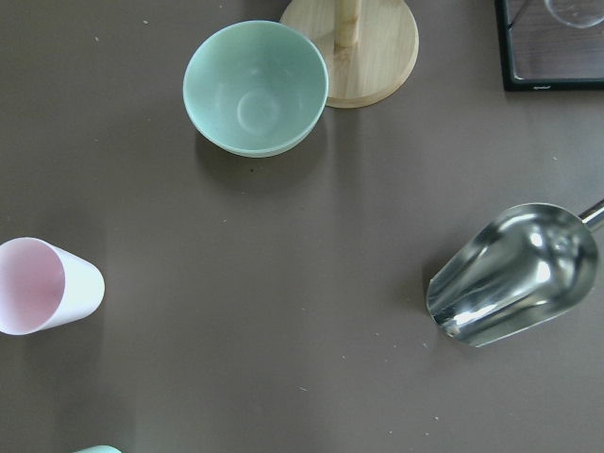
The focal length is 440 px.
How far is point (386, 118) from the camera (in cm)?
45.0
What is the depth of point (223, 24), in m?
0.48
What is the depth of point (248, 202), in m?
0.44
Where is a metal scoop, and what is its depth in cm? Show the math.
Pixel: (527, 268)
Opposite edges: (499, 214), (542, 321)
Span in the image = sqrt((542 - 499)^2 + (321 - 214)^2) = 115 px
Real span ≈ 10.0 cm
Depth = focal length * real span / span in the image = 440 * 10.0 / 115 = 38.3 cm
